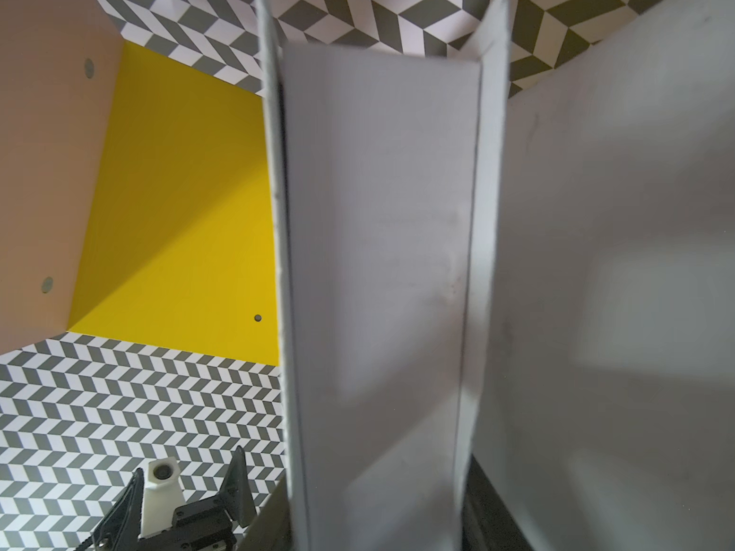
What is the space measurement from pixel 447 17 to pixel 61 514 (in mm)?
819

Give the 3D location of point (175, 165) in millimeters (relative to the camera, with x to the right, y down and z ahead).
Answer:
(-146, -78, 234)

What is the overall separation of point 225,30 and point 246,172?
0.10 m

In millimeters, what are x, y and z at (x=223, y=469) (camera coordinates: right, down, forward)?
(-278, 350, 586)

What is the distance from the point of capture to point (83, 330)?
0.712 ft

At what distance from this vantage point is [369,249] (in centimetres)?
6.3

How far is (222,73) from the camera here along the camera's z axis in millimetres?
281

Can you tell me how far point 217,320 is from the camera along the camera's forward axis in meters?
0.25

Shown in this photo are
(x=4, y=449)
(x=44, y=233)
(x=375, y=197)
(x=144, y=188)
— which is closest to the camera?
(x=375, y=197)

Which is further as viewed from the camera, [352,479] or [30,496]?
[30,496]

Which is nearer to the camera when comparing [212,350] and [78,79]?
[78,79]

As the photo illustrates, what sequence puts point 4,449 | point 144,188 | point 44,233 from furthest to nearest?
point 4,449
point 144,188
point 44,233

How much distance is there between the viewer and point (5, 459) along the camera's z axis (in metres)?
0.47

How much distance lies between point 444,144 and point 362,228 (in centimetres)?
2.2

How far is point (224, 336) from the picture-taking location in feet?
0.82

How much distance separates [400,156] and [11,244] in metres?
0.22

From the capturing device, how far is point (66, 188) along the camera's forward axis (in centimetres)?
18.8

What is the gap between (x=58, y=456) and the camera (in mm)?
492

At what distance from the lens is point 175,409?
1.828 ft

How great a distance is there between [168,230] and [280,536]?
0.23m

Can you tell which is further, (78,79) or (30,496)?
(30,496)

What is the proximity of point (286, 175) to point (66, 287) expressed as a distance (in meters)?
0.25

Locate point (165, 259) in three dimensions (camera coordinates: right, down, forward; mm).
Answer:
(-155, -11, 234)
